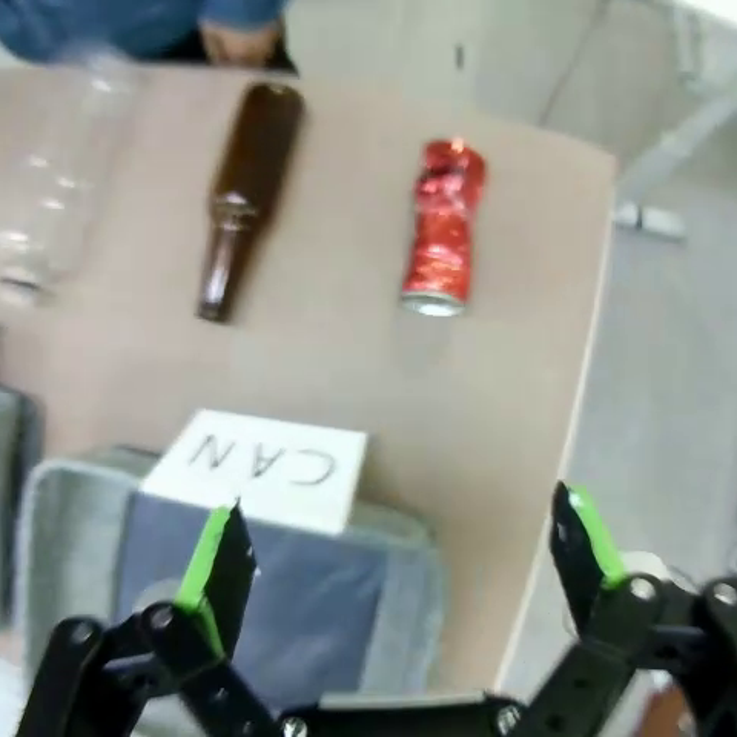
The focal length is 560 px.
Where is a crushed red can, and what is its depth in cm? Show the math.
Location: (439, 231)
Edges: (432, 313), (455, 138)
Span in the image = √((455 - 432)² + (313 - 138)²) = 177 px
Real span ≈ 13.5 cm
Depth = focal length × real span / span in the image = 560 × 13.5 / 177 = 42.7 cm
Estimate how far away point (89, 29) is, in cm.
42.9
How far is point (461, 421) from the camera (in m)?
0.425
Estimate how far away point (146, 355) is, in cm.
42.8
